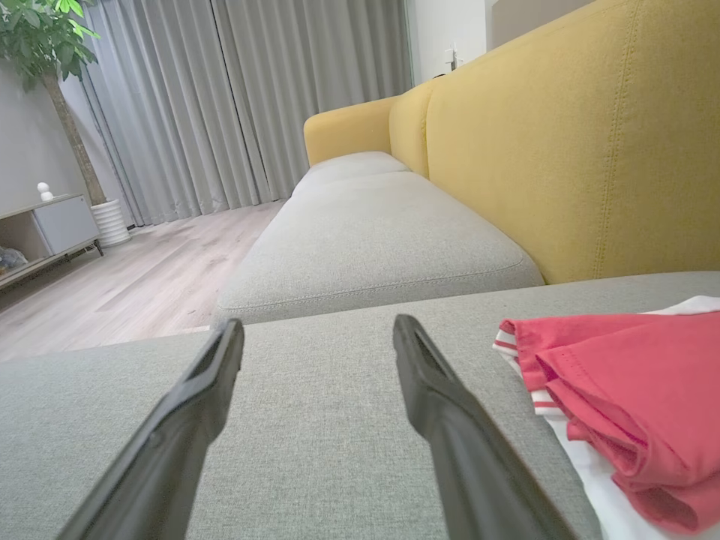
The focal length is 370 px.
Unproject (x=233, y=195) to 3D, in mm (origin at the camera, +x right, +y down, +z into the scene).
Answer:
(-1258, -745, 3628)

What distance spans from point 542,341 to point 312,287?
40.0 cm

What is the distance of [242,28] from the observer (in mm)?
3180

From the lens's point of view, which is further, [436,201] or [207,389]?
[436,201]

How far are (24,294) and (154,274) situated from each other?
0.94 metres

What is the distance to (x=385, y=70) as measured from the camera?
337.9 centimetres

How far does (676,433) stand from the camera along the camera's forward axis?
16.1 centimetres

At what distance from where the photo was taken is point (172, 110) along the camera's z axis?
3.34 m

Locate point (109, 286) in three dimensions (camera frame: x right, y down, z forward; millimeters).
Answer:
(-1412, 89, 1924)

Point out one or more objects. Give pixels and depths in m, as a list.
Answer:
- potted plant (51, 67): 2.553 m
- garment (664, 397): 0.180 m

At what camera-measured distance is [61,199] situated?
233.5 cm

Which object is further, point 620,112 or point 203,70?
point 203,70

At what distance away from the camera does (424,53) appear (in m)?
2.76

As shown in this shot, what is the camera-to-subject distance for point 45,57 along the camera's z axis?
2487 mm

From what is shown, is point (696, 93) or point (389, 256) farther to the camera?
point (389, 256)

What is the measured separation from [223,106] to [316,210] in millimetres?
2914

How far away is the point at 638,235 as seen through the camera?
51.6 cm

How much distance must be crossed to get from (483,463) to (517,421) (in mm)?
196
